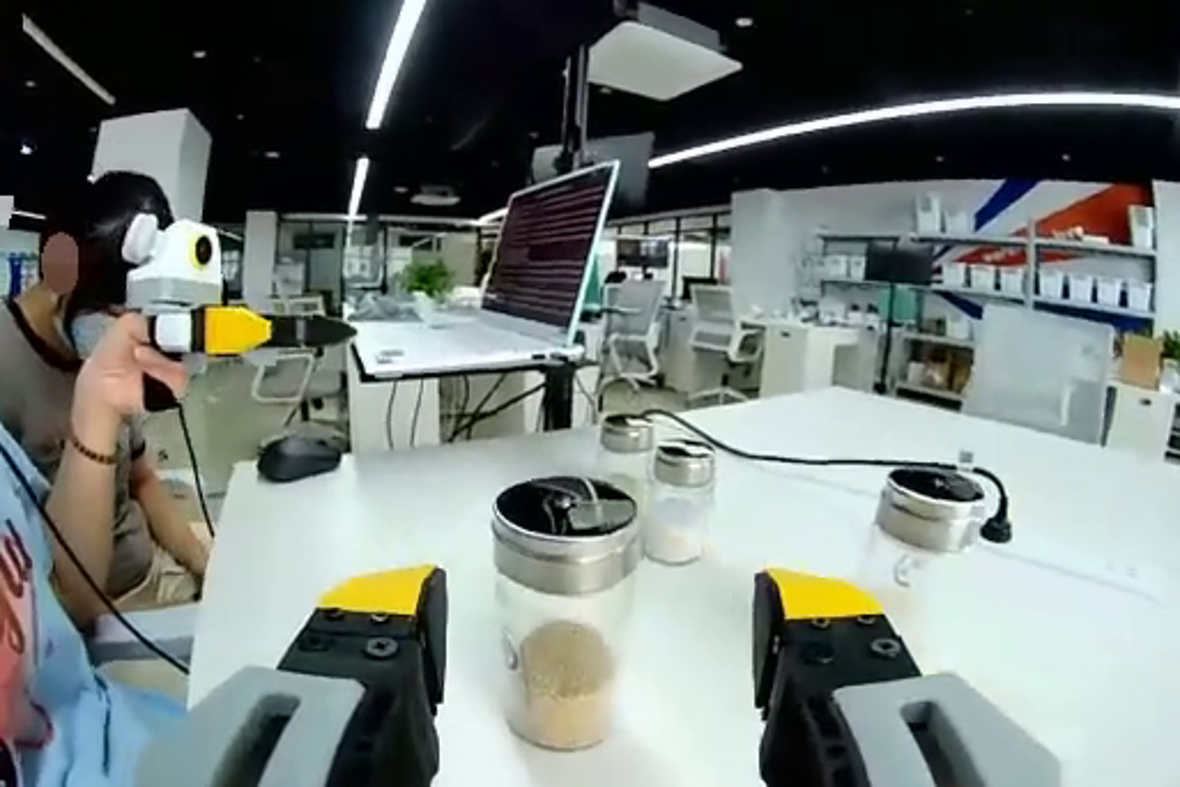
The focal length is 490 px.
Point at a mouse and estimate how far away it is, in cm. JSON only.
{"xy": [293, 459], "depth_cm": 42.1}
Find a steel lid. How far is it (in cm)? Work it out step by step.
Pixel: (564, 528)
Opposite edges: (495, 536), (636, 536)
Size in the image = 636 - 495 = 141 px
Actual size ≈ 4.9 cm
Distance from the camera = focal length × actual size / size in the image = 490 × 4.9 / 141 = 17.0 cm
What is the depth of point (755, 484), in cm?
50.4
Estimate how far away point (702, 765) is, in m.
0.156
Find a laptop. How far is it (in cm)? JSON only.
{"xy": [532, 293], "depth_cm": 69.3}
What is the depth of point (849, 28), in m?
2.374
